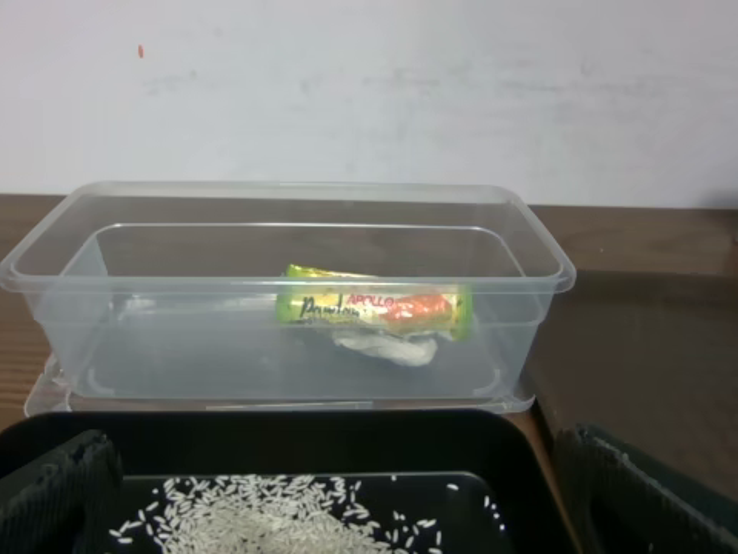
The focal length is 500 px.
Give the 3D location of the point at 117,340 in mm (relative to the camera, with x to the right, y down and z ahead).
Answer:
(-145, 37, 278)

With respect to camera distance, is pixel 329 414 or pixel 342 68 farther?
pixel 342 68

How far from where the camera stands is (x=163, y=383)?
11.84 inches

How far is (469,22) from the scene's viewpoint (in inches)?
20.32

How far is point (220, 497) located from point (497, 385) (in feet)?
0.595

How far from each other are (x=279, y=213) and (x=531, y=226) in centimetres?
18.3

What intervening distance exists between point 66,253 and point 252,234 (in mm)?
133

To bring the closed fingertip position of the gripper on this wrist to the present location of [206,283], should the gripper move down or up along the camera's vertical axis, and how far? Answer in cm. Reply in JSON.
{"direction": "up", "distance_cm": 3.0}

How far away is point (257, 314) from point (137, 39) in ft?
1.281

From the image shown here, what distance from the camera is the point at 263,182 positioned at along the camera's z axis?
1.922ft

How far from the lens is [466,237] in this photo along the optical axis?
15.32 inches

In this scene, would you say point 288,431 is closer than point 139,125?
Yes

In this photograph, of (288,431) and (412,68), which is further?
(412,68)

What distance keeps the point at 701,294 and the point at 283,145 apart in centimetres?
44.1

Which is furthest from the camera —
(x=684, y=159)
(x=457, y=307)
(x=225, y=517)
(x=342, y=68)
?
(x=684, y=159)

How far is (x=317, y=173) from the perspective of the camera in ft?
1.923

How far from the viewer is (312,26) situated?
505 millimetres

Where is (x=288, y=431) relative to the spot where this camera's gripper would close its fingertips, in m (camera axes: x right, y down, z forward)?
(-0.036, 0.050, 0.173)

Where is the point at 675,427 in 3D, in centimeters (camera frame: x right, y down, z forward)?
(19.4, 9.5, 32.8)

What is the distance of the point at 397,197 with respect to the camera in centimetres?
37.9

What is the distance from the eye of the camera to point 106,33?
492 mm

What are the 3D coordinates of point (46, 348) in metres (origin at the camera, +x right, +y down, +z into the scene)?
(-0.239, 0.053, 0.351)

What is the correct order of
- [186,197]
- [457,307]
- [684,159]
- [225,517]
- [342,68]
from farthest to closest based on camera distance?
[684,159]
[342,68]
[186,197]
[457,307]
[225,517]

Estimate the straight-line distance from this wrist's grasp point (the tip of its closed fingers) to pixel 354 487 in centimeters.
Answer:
19.3

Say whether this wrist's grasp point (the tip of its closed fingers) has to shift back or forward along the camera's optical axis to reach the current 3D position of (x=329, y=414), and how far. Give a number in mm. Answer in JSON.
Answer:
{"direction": "forward", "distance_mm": 172}

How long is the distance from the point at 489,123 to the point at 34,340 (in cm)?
49.5

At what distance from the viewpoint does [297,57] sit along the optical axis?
20.46 inches
